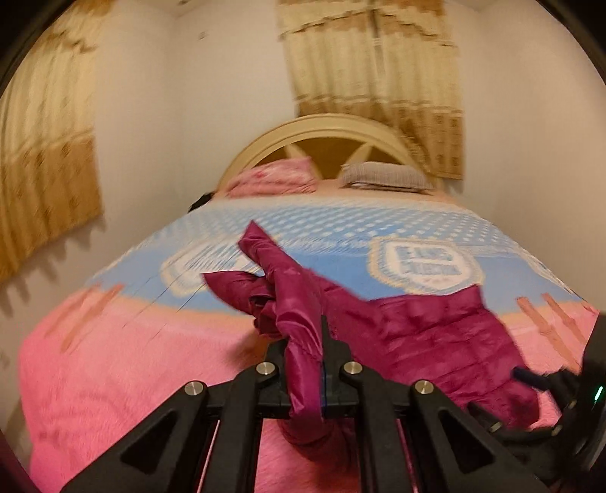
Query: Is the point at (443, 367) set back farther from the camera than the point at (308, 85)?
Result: No.
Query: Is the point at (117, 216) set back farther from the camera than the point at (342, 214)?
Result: Yes.
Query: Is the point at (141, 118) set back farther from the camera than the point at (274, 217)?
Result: Yes.
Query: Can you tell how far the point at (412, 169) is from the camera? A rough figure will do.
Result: 1.4 meters.
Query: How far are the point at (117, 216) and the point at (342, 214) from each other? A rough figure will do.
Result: 1.5 meters.
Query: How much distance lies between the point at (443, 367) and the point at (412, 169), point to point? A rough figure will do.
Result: 1.5 meters.
